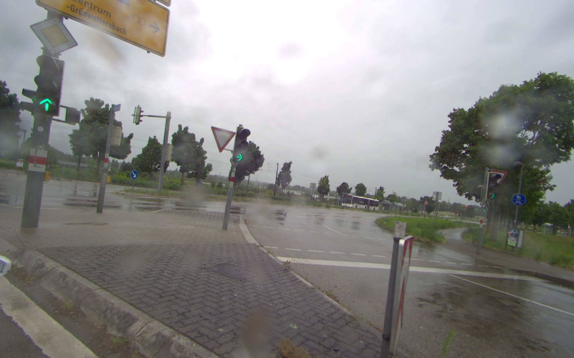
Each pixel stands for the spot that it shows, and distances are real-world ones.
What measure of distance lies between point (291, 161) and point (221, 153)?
70516 mm

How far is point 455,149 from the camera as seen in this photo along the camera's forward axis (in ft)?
59.3

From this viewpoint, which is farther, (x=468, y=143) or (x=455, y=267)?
(x=468, y=143)

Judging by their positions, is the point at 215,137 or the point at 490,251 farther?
the point at 490,251

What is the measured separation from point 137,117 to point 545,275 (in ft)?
84.6

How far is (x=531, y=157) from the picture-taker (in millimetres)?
15663

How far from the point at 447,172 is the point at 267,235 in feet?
48.7

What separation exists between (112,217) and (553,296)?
39.1ft

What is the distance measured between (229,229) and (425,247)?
417 inches

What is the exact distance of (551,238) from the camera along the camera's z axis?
7751 centimetres

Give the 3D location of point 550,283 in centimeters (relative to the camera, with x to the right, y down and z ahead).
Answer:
(770, 275, 867)

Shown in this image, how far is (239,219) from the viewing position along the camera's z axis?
1230cm

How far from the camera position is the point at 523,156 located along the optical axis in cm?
1624

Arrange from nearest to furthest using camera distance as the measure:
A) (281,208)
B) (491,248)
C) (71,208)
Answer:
(71,208), (491,248), (281,208)

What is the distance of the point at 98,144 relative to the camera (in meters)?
35.1

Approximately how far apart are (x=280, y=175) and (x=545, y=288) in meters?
72.4

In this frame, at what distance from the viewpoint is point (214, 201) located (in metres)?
22.5

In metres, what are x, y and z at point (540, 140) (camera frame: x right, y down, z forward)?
(15.03, -2.68, 17.56)

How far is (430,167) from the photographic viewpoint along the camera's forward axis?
66.6 ft

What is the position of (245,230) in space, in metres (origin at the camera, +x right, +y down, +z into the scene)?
(-1.46, 1.45, 10.14)

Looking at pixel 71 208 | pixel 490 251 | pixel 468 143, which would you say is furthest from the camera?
pixel 468 143

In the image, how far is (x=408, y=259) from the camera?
9109 mm

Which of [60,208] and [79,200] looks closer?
[60,208]
